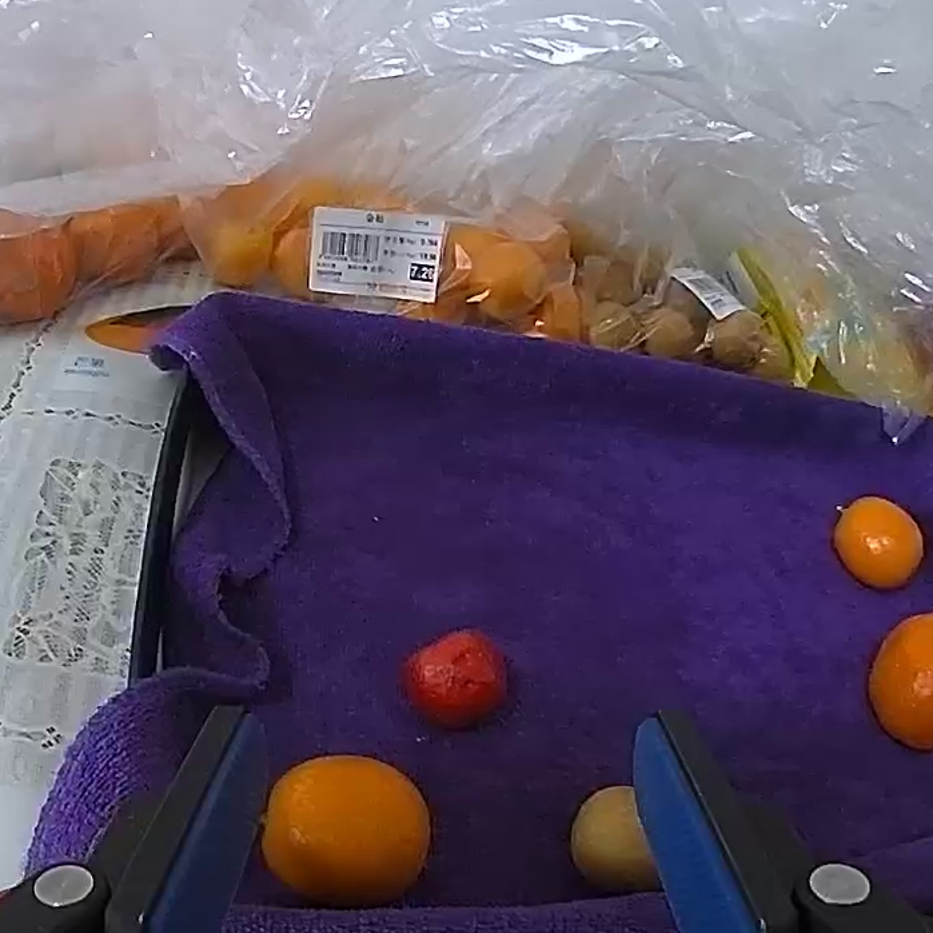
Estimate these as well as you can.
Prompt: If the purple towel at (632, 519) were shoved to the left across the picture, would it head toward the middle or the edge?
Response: the middle

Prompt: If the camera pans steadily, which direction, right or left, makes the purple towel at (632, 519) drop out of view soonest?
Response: left

